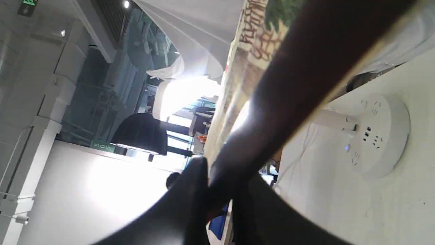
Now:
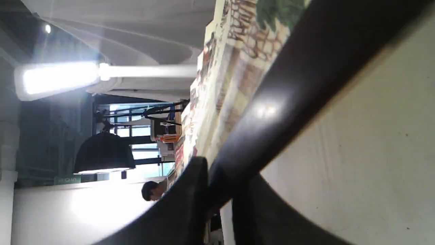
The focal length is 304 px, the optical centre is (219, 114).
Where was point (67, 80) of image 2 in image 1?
[183, 97]
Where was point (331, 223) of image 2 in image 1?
out of view
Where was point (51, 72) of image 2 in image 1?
[176, 91]
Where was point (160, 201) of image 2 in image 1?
on the gripper
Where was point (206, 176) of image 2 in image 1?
on the gripper
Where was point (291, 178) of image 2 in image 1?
out of view
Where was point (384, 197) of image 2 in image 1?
out of view
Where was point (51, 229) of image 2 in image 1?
[74, 187]
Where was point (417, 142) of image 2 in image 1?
out of view
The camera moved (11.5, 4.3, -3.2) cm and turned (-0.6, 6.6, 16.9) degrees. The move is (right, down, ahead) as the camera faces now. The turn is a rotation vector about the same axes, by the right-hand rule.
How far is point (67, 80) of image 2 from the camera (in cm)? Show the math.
Match in image 1: (183, 97)
Lens distortion: small
Without the rotation = (183, 97) rotated by (0.6, -6.6, -16.9) degrees = (143, 110)
Shift in x = 143 - 67 = 76 px
Pixels from centre = 143 - 219 = -76 px
Depth = (focal length * move right - pixels from centre * move ahead) / shift = (304 * 11.5 - (-76) * (-3.2)) / 76 = (3496 - 243.2) / 76 = 3252.8 / 76 = 42.8 cm
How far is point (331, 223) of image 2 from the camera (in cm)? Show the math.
Match in image 1: out of view, so can't triangulate
Depth ~ 37.5 cm
